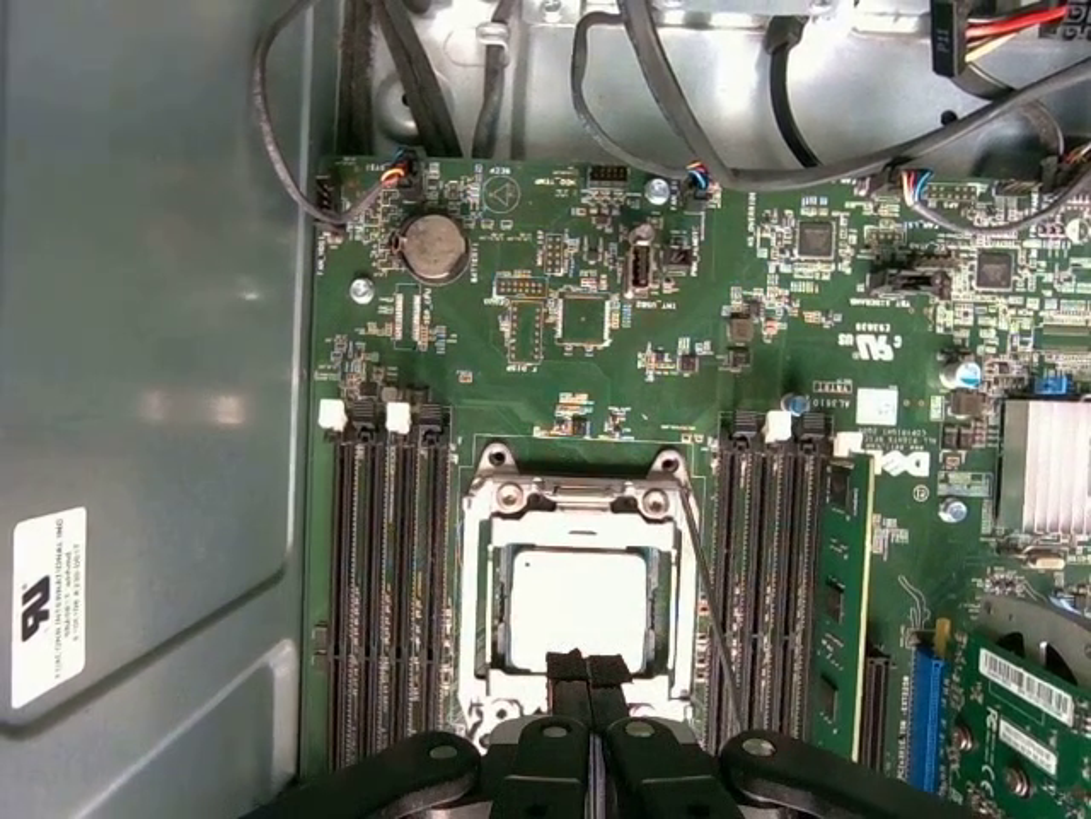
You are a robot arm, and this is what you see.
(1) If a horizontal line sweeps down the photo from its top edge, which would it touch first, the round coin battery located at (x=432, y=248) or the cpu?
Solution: the round coin battery
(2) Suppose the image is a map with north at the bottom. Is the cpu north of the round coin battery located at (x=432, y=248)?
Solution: yes
